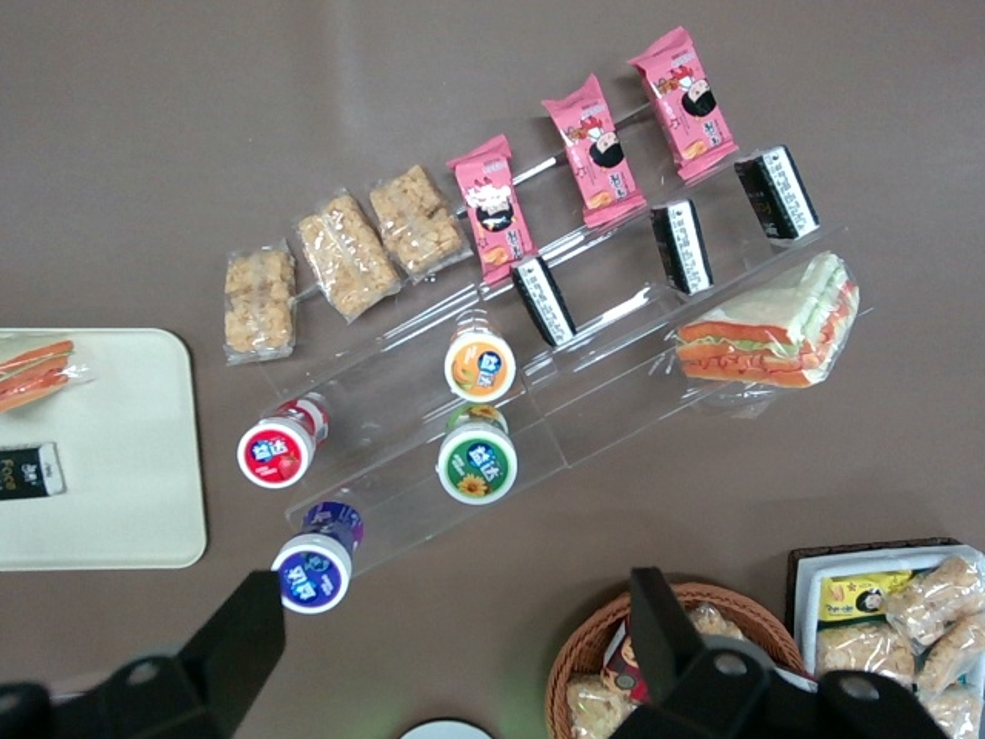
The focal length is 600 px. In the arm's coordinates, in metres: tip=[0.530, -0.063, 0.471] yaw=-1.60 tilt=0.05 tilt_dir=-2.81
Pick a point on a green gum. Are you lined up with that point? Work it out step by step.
Green gum: pixel (476, 462)
Going straight down, the gripper lands at: (480, 368)
Offset right in the image ≈ -0.003 m
Offset up in the image ≈ -0.056 m
Image right, in the arm's axes = (cos(yaw), sin(yaw)) = (cos(-1.60), sin(-1.60)) = (-0.029, -1.000)
Image up, in the arm's axes = (-sin(yaw), cos(yaw)) = (1.000, -0.029)
Move = offset right * image right + offset up * image up = -0.003 * (-0.029, -1.000) + (-0.056) * (1.000, -0.029) = (-0.056, 0.005) m
New position = tip + move = (0.530, -0.063) + (-0.056, 0.005) = (0.474, -0.058) m
Length of the move = sqrt((-0.056)^2 + 0.005^2) = 0.056 m
Lined up (within 0.02 m)? 0.056 >= 0.02, so no
